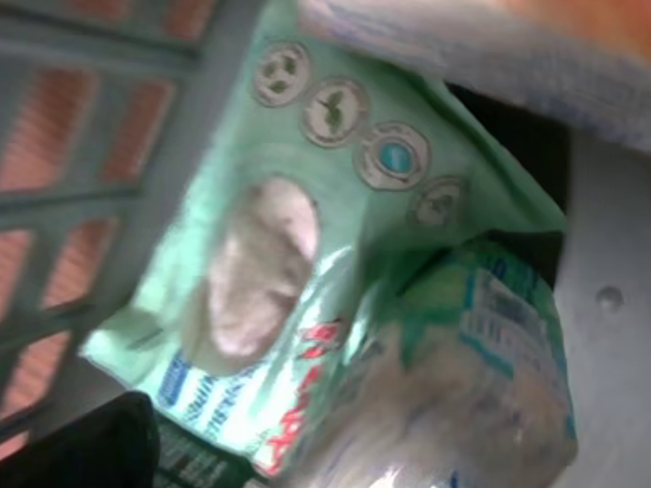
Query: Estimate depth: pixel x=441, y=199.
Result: The camera depth at pixel x=441, y=199 is 4.1 inches.
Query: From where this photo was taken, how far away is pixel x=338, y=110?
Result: The camera sees pixel x=338, y=110 at a depth of 4.1 inches.
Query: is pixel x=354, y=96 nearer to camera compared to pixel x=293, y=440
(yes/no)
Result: Yes.
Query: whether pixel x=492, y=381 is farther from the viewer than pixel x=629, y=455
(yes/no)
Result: No.
